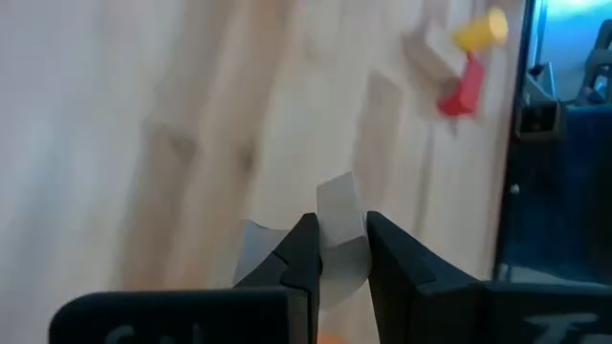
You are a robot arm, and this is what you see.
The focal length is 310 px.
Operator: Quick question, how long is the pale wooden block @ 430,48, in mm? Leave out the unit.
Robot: 66
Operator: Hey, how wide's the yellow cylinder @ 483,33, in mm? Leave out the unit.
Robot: 31
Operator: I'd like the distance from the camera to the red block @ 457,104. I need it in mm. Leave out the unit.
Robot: 325
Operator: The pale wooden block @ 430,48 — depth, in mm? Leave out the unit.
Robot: 302
